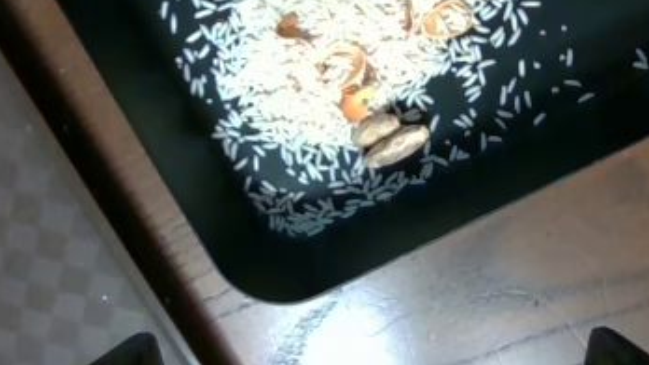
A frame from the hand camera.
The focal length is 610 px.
### I need the actual distance from pixel x=34, y=310 to pixel x=437, y=291, not the on-screen one. (in centimeters) Reply in plain English.
distance from pixel x=34, y=310 to pixel x=437, y=291 is roughly 17 cm

### Estimate the distance between the camera and pixel x=483, y=97. (in centimeters) Reply in plain English.
Pixel x=483, y=97 is at a depth of 23 cm.

### What is the distance between the camera and pixel x=437, y=291, in centimeters? Reply in plain English.
Relative to the camera, pixel x=437, y=291 sits at a depth of 25 cm.

### What distance is pixel x=539, y=114 from the camera at, in centimeters? Reply in plain English.
The image puts pixel x=539, y=114 at a depth of 23 cm.

### Pixel x=34, y=310 vs pixel x=552, y=148, which is nearer the lens? Reply in plain English.
Between pixel x=34, y=310 and pixel x=552, y=148, the lens is nearest to pixel x=552, y=148.

### For this image, determine the depth of pixel x=359, y=157. (in centimeters) Reply in plain English.
Pixel x=359, y=157 appears at a camera distance of 24 cm.

